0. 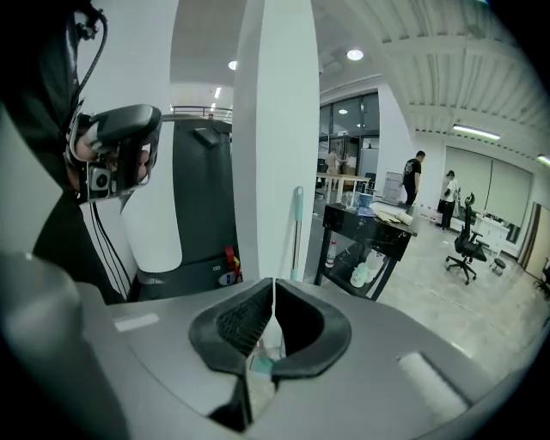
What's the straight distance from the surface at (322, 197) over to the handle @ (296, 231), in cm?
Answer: Between the surface at (322, 197) and the handle @ (296, 231), the distance is 368.4 centimeters.
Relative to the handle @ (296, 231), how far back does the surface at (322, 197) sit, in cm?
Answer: From the viewpoint, the surface at (322, 197) is farther than the handle @ (296, 231) by approximately 337.6 centimeters.
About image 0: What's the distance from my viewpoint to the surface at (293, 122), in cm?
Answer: The distance between the camera and the surface at (293, 122) comes out to 29.3 centimeters.
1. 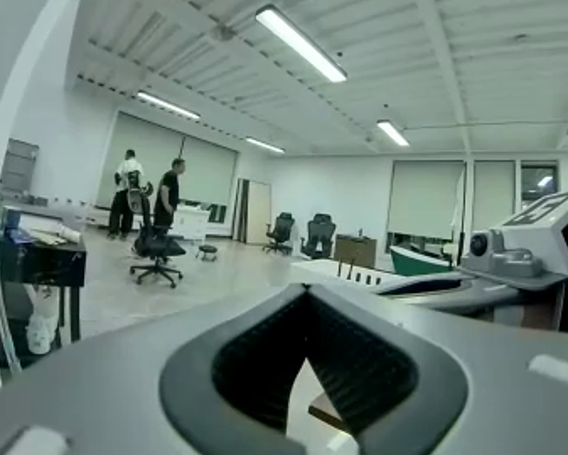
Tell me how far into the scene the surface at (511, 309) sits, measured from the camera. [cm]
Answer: The surface at (511, 309) lies at roughly 12.3 centimeters from the camera.
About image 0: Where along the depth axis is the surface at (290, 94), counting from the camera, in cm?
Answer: The scene depth at the surface at (290, 94) is 26.2 centimeters.
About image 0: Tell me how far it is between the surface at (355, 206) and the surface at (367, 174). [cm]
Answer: The segment joining the surface at (355, 206) and the surface at (367, 174) has a length of 530.8 centimeters.
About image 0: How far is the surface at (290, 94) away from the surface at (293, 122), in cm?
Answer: The real-world distance between the surface at (290, 94) and the surface at (293, 122) is approximately 7.9 centimeters.
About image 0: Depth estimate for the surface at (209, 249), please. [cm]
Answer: The surface at (209, 249) sits 69.6 centimeters from the camera.
